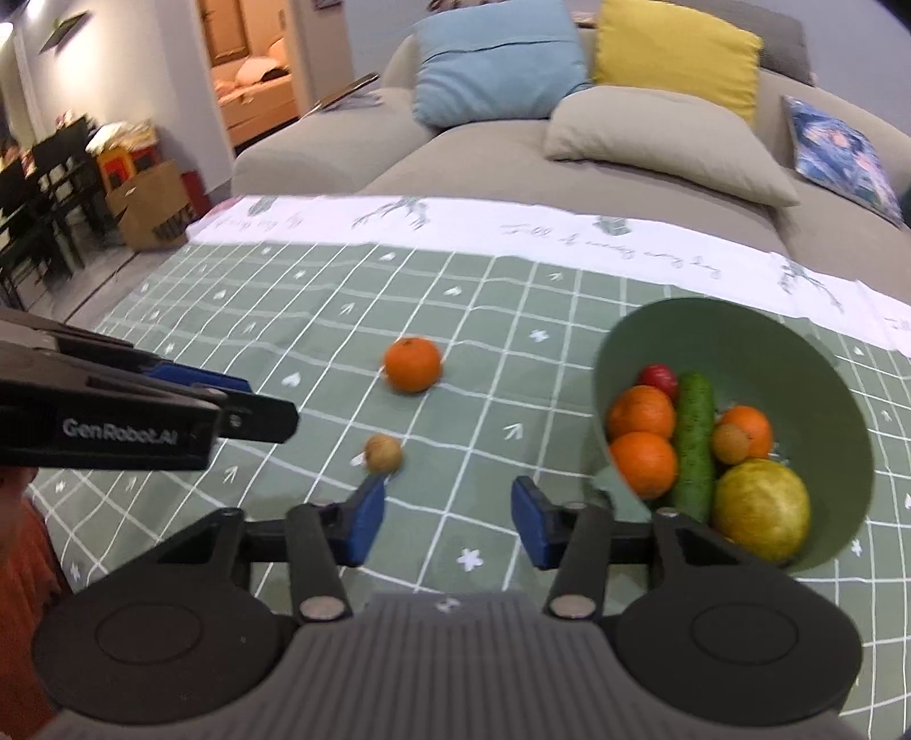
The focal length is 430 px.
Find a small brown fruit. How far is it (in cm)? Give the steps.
Pixel: (383, 453)
Endpoints: (362, 454), (403, 454)
Size in pixels = 403 − 362 = 41 px
Actual size ≈ 2.6 cm
Distance from the camera = focal length × actual size / size in pixels = 430 × 2.6 / 41 = 27.3 cm
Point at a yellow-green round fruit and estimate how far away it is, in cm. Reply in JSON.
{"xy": [760, 516], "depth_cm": 17.4}
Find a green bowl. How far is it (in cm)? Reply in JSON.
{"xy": [797, 353], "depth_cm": 22.8}
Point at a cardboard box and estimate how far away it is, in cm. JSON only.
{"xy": [154, 211], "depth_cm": 146.2}
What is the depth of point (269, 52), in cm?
352.7
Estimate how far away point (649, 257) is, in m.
0.442
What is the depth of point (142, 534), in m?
0.247
